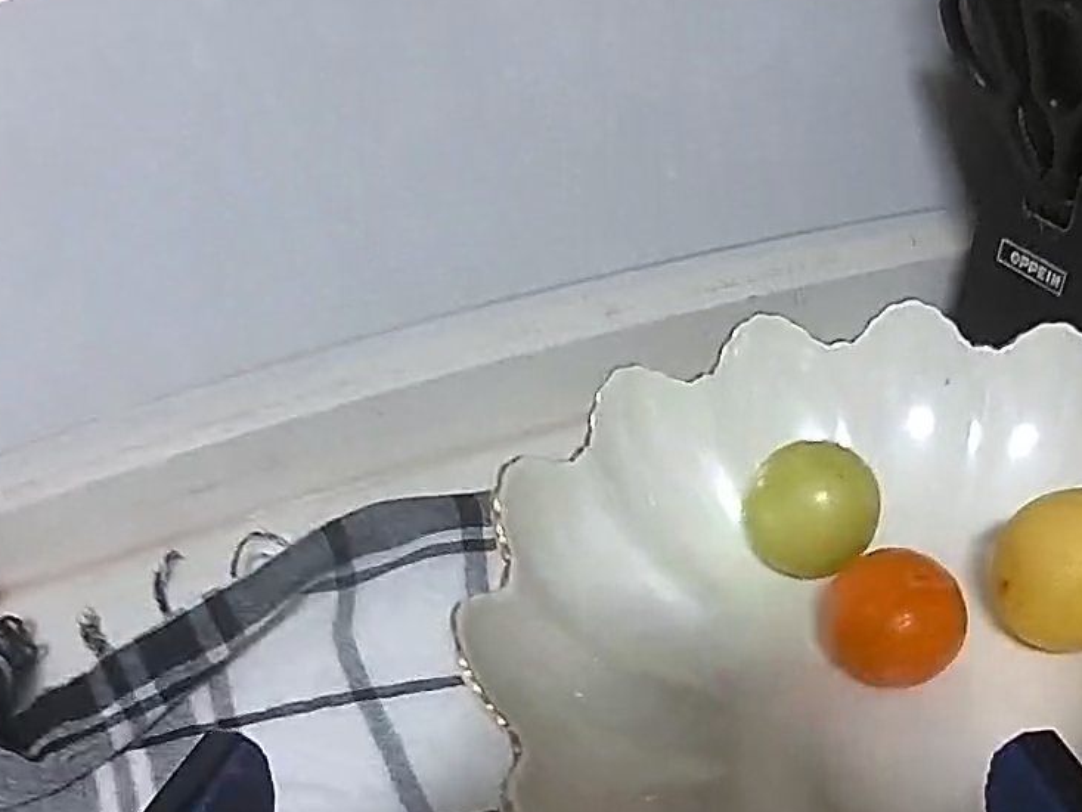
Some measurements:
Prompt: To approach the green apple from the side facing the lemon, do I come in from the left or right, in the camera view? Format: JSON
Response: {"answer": "right"}

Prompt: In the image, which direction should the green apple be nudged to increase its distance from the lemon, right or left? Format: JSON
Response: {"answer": "left"}

